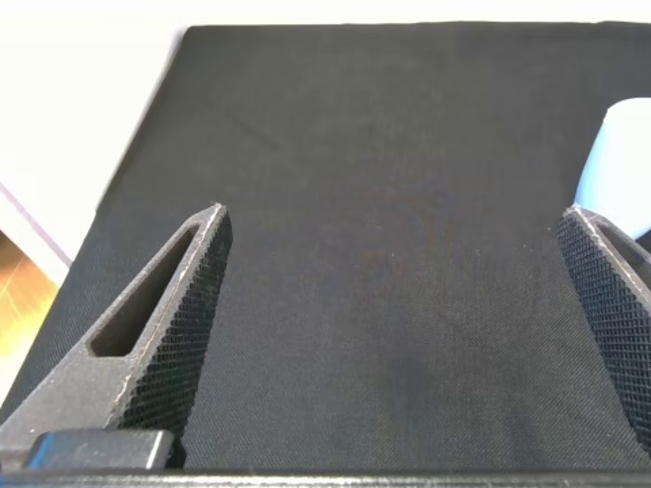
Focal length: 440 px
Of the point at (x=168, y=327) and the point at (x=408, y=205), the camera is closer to the point at (x=168, y=327).
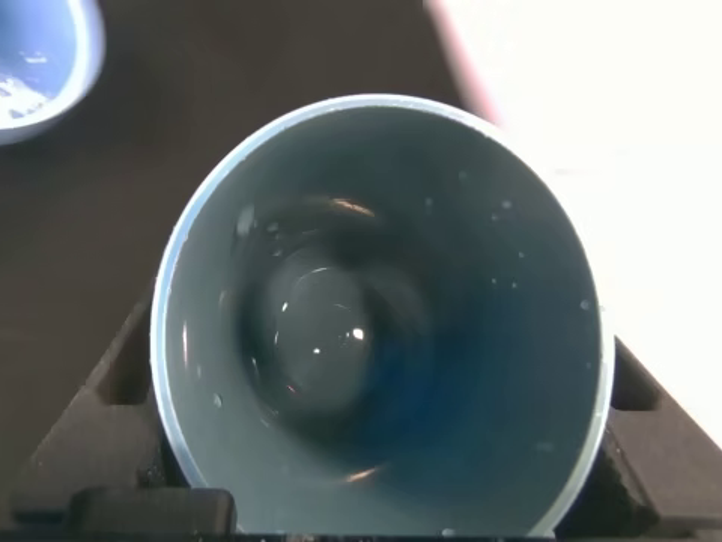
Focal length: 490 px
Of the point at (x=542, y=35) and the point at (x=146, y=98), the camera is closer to the point at (x=146, y=98).
